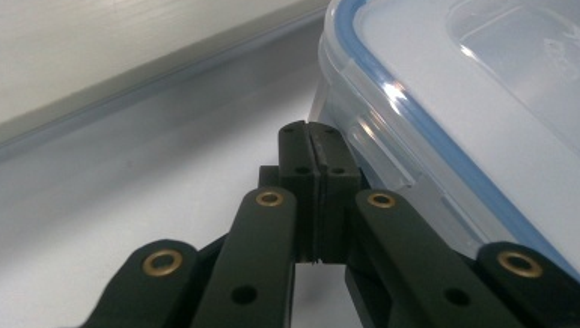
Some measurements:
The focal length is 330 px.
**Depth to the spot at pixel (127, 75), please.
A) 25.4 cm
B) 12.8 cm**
B

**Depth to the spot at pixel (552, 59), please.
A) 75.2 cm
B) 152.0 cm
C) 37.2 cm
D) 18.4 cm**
D

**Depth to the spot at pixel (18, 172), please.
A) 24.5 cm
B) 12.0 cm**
B

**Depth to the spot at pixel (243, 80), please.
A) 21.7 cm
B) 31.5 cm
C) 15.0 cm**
C

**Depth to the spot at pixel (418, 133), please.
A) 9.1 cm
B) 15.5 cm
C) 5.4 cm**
A

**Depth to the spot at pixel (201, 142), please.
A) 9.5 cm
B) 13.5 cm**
B

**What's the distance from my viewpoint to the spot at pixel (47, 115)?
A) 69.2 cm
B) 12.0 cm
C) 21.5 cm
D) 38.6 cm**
B

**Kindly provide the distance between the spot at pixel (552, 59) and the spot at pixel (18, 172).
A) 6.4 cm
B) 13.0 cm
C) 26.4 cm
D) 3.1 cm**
C

